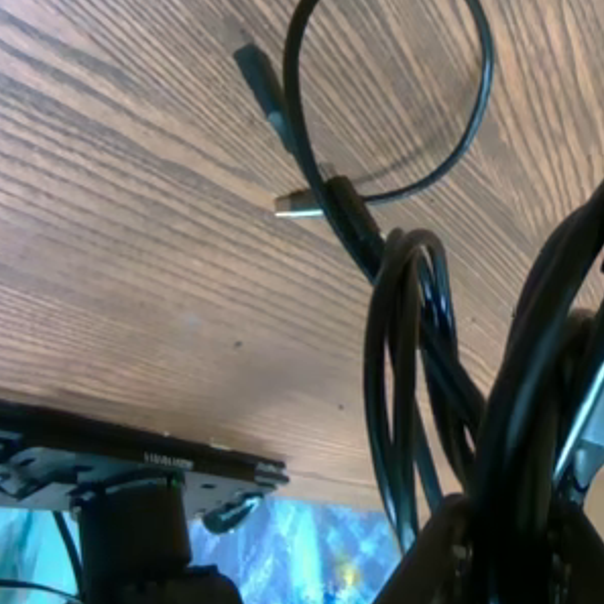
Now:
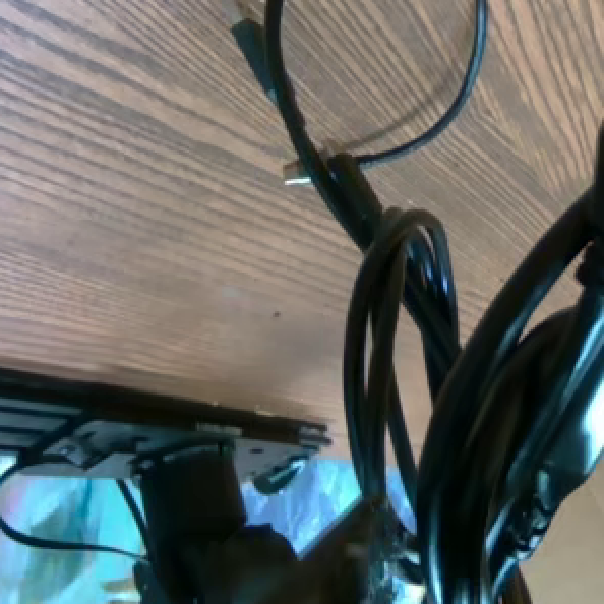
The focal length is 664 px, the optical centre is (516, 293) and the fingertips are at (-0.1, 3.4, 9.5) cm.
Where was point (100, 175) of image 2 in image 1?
[59, 189]
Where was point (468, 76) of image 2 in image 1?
[467, 121]
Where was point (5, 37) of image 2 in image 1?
out of view
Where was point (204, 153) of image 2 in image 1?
[171, 173]
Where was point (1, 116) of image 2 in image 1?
out of view
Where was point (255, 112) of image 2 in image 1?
[227, 134]
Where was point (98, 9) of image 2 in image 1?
[69, 18]
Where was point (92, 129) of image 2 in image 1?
[53, 140]
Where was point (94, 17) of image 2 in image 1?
[64, 26]
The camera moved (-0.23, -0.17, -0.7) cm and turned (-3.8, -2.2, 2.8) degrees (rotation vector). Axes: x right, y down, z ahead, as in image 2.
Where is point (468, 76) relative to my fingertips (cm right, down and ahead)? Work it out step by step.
Match in image 1: (467, 121)
Lens distortion: too large to triangulate
Depth ~ 30.8 cm
Right of the camera = (x - centre x) * depth / focal length = (468 - 516) * 30.8 / 664 = -2.2 cm
Down from the camera = (y - centre y) * depth / focal length = (76 - 293) * 30.8 / 664 = -10.1 cm
Offset = (right, down, depth) - fingertips = (-2.2, -10.1, 30.8) - (-0.1, 3.4, 9.5) = (-2.1, -13.5, 21.3) cm
Between the fingers? no
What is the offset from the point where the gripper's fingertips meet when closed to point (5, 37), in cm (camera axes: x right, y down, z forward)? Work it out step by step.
Match in image 1: out of view, so can't triangulate
Depth ~ 21.9 cm
Right of the camera ~ -17.1 cm
Down from the camera ~ -8.6 cm
Offset = (right, down, depth) - fingertips = (-17.1, -8.6, 21.9) - (-0.1, 3.4, 9.5) = (-17.0, -12.0, 12.4) cm
Between the fingers? no
